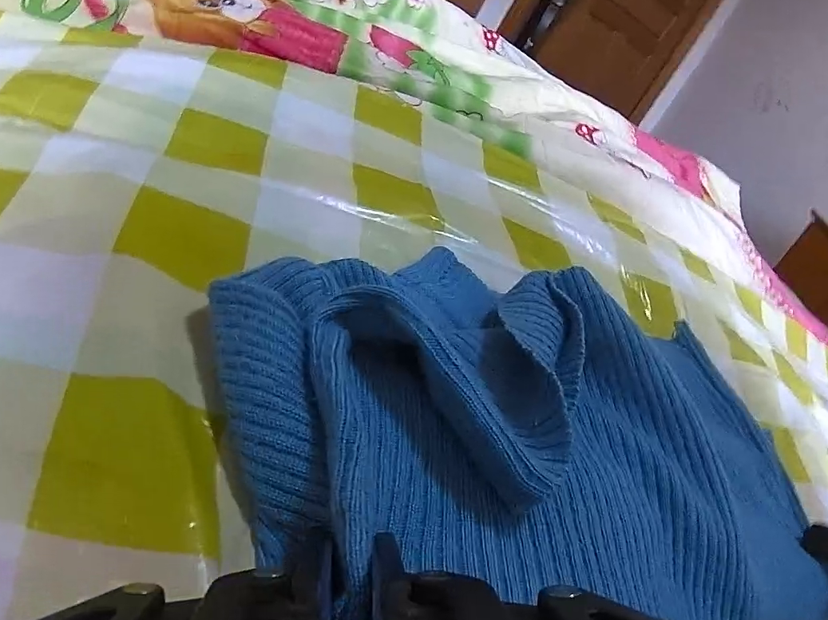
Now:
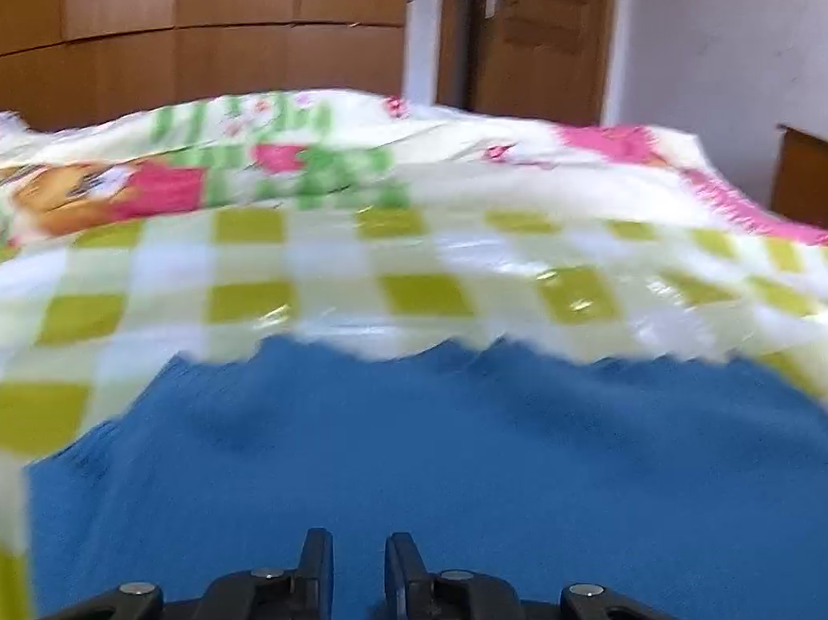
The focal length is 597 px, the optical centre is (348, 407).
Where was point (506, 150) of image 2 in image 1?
[594, 132]
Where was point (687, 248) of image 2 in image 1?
[734, 302]
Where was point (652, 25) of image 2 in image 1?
[729, 63]
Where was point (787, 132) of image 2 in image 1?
[815, 221]
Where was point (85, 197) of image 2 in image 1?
[219, 13]
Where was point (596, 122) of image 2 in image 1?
[641, 126]
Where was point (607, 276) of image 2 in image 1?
[677, 303]
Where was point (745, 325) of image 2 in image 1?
[768, 394]
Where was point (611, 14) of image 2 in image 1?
[694, 36]
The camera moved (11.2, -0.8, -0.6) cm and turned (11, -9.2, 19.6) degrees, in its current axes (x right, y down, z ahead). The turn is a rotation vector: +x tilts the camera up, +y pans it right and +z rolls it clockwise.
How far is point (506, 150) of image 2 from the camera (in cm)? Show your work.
Same point in image 1: (594, 132)
Lens distortion: too large to triangulate
Depth by eye ≈ 71.6 cm
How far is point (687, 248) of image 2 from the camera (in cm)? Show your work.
Same point in image 1: (734, 302)
Lens distortion: too large to triangulate
Depth by eye ≈ 46.8 cm
